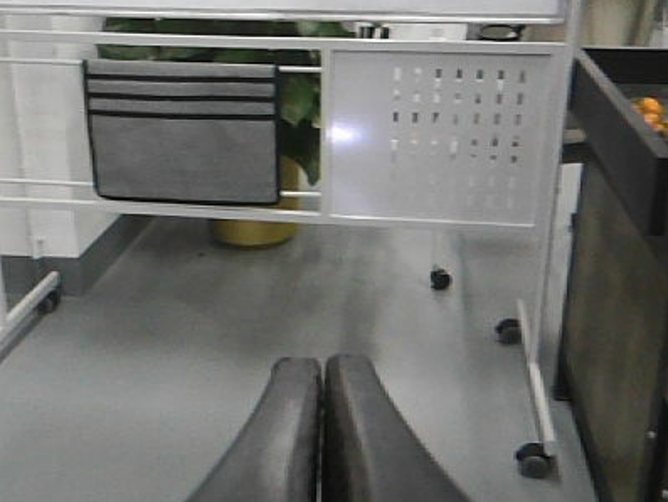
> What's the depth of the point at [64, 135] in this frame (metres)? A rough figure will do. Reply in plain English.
2.1 metres, roughly.
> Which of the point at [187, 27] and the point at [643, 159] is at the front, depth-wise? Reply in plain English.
That would be the point at [643, 159].
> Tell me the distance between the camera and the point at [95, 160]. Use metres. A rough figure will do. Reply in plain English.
Its depth is about 1.7 metres.
